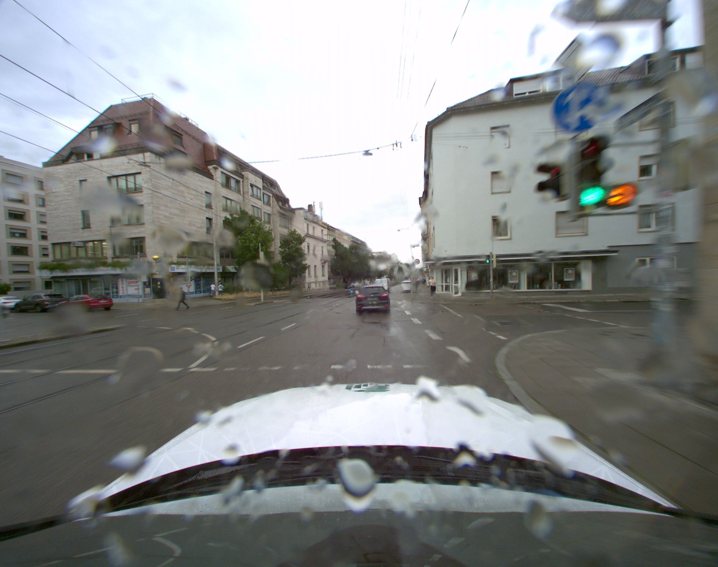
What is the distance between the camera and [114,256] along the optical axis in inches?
1085

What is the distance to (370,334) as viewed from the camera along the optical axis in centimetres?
818

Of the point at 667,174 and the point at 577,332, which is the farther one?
the point at 577,332

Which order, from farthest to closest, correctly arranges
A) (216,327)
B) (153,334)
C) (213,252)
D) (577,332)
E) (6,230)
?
1. (6,230)
2. (213,252)
3. (216,327)
4. (153,334)
5. (577,332)

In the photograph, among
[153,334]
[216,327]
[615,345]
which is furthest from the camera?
[216,327]

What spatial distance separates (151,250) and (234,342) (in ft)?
86.0

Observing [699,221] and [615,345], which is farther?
[615,345]

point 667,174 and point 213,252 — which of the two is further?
point 213,252

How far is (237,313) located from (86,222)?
27664 mm

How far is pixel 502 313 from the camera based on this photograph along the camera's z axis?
12.1 m

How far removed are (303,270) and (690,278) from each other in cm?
4392

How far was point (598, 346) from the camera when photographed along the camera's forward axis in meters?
5.50

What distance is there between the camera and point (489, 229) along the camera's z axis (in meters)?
19.0

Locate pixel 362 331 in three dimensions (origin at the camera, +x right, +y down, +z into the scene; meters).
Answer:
(-0.06, 1.59, 8.74)

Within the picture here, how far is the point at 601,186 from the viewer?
3212mm

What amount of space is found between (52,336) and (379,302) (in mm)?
11488

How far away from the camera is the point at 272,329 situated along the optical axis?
31.9 feet

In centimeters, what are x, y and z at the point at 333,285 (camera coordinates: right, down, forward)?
(-899, 102, 7980)

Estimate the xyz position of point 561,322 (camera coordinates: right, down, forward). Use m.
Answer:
(6.74, 1.38, 9.17)

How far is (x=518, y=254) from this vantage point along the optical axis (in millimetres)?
18414

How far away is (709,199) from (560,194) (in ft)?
4.47

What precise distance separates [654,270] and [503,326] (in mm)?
5705

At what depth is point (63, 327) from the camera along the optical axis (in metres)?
9.50
